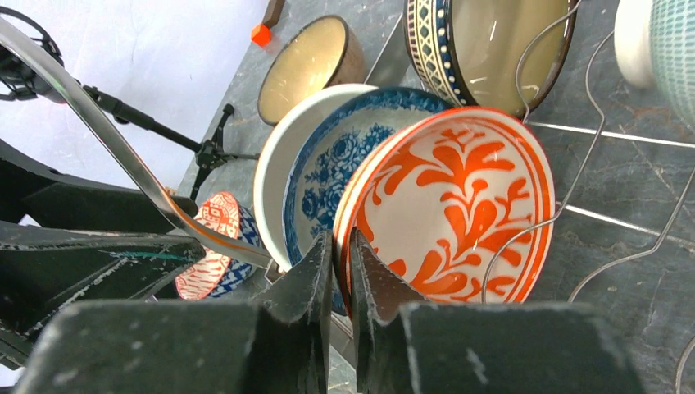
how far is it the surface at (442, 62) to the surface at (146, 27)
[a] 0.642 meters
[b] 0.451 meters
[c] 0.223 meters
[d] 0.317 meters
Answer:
a
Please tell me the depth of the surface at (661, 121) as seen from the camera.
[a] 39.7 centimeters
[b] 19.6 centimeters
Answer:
b
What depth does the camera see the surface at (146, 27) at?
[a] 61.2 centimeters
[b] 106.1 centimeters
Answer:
a
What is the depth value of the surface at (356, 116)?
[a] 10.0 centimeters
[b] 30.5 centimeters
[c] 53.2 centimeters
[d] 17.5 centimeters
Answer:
d
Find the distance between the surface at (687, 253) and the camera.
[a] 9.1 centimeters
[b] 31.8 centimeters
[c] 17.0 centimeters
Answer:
c
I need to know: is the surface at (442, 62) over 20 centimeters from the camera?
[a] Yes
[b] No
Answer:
b
